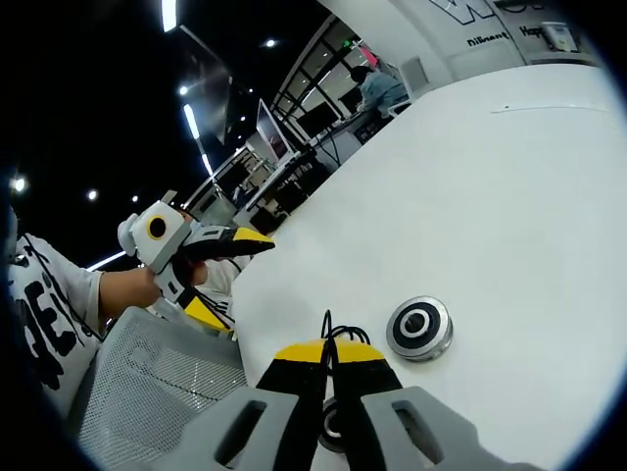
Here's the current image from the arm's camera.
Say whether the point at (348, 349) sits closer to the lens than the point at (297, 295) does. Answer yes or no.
yes
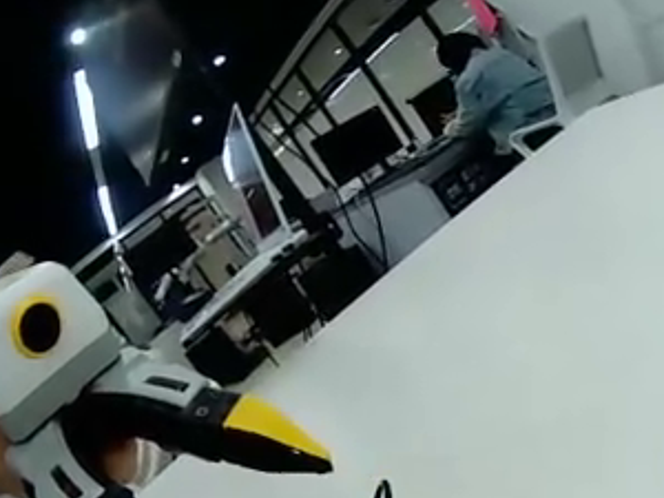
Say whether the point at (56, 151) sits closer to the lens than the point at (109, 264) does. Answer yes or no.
yes
